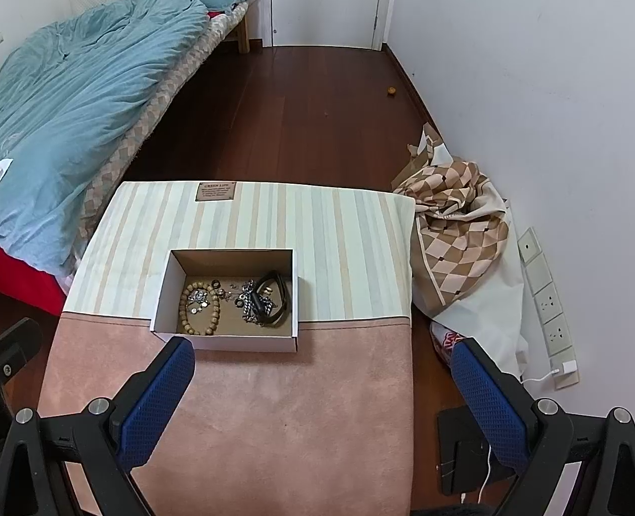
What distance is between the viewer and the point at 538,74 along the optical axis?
56.2cm

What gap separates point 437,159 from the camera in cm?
96.6

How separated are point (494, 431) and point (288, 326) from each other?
361 mm

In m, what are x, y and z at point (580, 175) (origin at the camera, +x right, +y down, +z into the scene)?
(0.600, -0.184, 0.498)

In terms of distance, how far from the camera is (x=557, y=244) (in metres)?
0.598

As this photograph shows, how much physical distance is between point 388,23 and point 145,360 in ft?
8.310

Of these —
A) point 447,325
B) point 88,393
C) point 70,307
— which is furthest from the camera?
point 447,325

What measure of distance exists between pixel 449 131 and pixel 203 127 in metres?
1.169

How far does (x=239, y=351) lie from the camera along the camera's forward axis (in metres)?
0.391

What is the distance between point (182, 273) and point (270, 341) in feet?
0.601

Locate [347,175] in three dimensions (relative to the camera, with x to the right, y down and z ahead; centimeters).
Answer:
(12.0, -33.2, 122.1)

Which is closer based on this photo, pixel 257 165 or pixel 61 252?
pixel 61 252

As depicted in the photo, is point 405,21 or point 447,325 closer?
point 447,325

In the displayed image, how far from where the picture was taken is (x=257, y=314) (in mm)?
415

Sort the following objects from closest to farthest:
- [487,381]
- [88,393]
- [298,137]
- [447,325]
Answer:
[487,381]
[88,393]
[447,325]
[298,137]

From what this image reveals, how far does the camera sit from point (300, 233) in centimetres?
50.1

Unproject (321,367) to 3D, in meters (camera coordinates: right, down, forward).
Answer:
(0.004, 0.143, 0.389)

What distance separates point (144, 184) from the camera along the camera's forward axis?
552mm

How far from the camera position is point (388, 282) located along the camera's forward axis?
0.460 meters

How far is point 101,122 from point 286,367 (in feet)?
2.121

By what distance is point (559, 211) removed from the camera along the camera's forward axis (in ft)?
1.924

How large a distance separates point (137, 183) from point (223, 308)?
35.2 centimetres

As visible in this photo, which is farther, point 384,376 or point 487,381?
point 384,376
